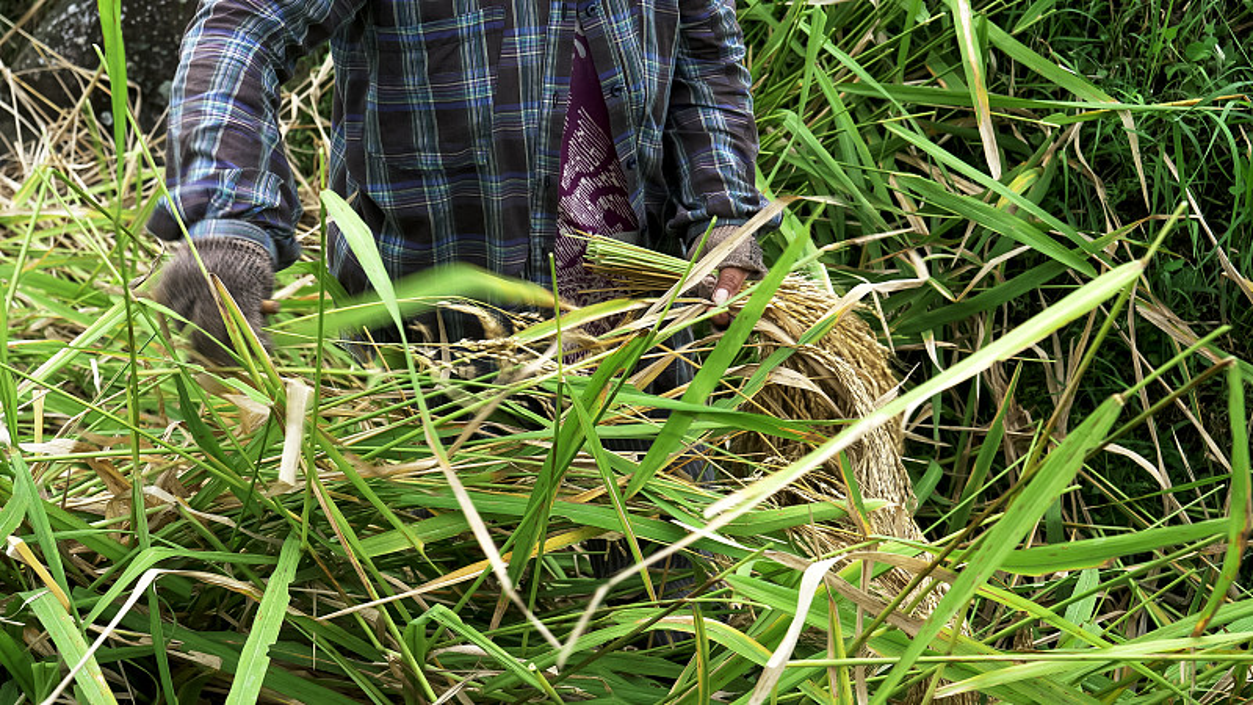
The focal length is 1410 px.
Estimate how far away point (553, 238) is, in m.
1.953
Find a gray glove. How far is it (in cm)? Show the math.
Location: (201, 300)
Edge pixels: (191, 345), (243, 238)
Size in the image = √((243 − 191)² + (345 − 238)²) = 119 px
Real size ≈ 12.7 cm
Depth = focal length × real size ÷ size in the image = 1410 × 12.7 ÷ 119 = 150.5 cm
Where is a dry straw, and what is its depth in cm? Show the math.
Location: (810, 397)
Edge pixels: (600, 237), (935, 597)
Size in the image = √((935 − 600)² + (597 − 237)²) = 492 px
Real size ≈ 59.7 cm
Depth = focal length × real size ÷ size in the image = 1410 × 59.7 ÷ 492 = 171.1 cm
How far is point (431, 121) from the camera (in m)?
1.869
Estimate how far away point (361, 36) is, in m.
1.863
